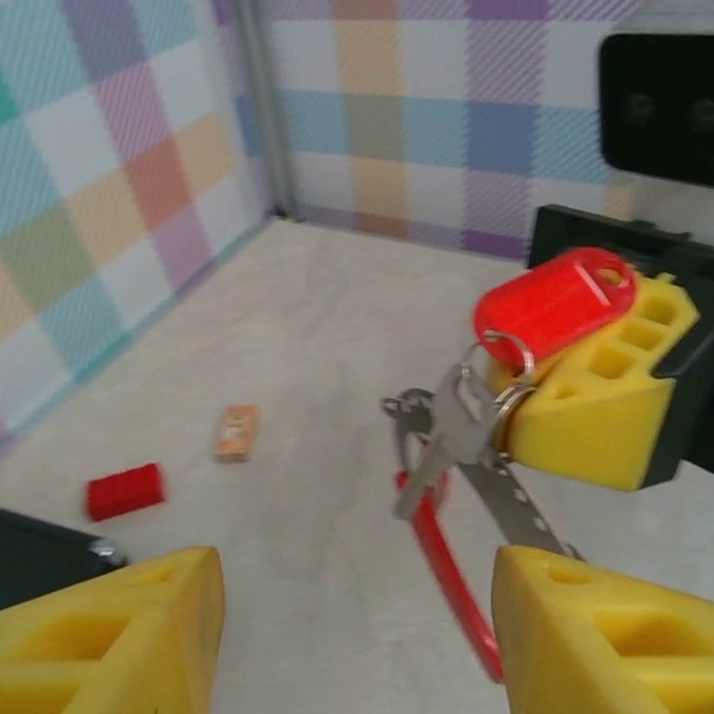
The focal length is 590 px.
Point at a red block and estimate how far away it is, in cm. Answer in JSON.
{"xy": [133, 490], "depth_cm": 49.9}
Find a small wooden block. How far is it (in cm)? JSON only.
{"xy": [238, 424], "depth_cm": 55.0}
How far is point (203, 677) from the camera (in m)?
0.084
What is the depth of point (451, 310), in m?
0.667
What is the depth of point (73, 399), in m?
0.624
